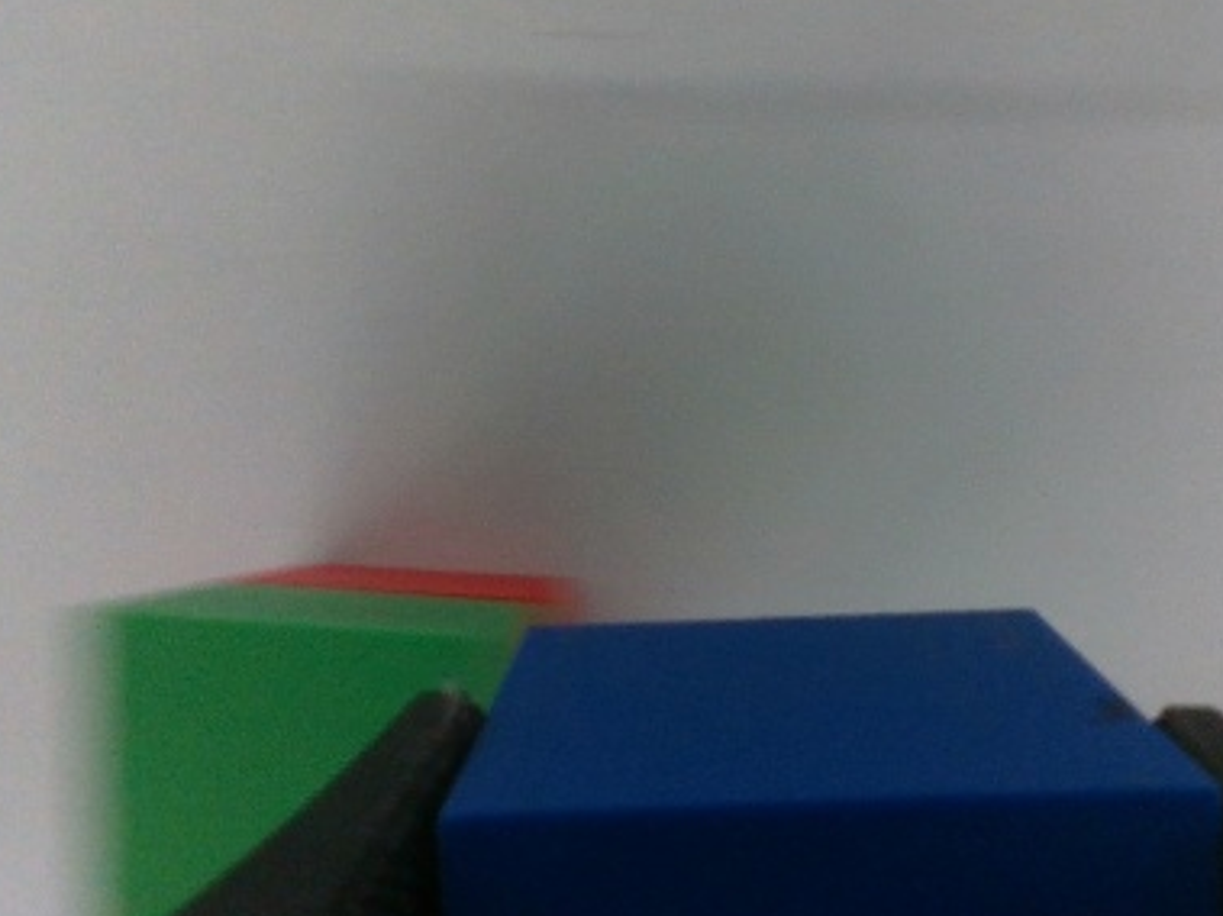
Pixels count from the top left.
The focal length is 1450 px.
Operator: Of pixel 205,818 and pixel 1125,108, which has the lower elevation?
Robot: Pixel 1125,108
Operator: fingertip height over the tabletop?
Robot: ~6.4 inches
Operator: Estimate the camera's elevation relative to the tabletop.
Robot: ~11.1 inches
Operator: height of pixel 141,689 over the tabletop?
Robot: ~4.0 inches
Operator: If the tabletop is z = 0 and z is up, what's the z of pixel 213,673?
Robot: ~4.0 inches
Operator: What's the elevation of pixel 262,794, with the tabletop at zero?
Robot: ~4.0 inches
